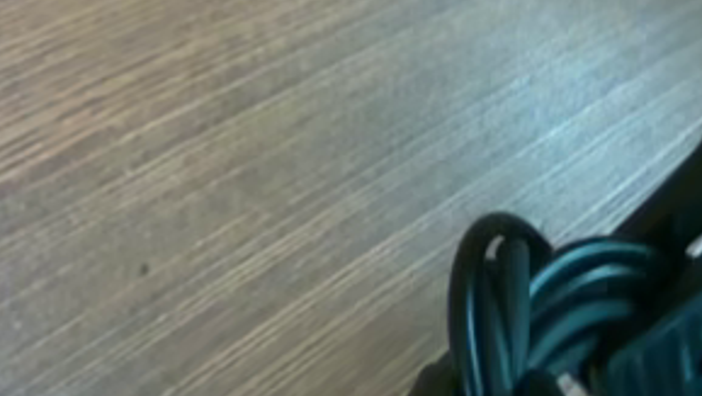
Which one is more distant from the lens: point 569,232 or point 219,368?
point 569,232
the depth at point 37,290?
approx. 255 millimetres
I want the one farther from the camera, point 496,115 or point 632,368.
point 496,115
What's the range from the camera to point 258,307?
approx. 272 millimetres
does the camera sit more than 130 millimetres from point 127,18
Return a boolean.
true
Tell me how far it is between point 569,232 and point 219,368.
approx. 141 millimetres
